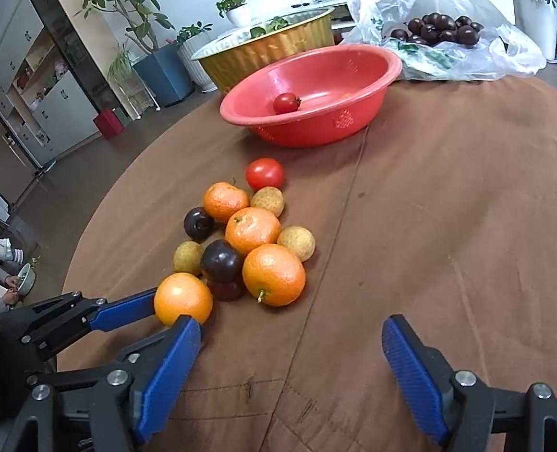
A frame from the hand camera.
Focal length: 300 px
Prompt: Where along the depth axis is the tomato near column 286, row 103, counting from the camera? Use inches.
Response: 12.9 inches

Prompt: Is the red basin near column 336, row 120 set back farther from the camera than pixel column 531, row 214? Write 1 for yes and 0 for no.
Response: 1

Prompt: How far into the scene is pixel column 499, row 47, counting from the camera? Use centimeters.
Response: 18.8 centimeters

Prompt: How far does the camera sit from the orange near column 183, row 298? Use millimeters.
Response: 168 millimeters

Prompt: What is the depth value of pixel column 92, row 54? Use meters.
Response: 2.118 meters

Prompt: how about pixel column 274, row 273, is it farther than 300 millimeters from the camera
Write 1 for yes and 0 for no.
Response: 0

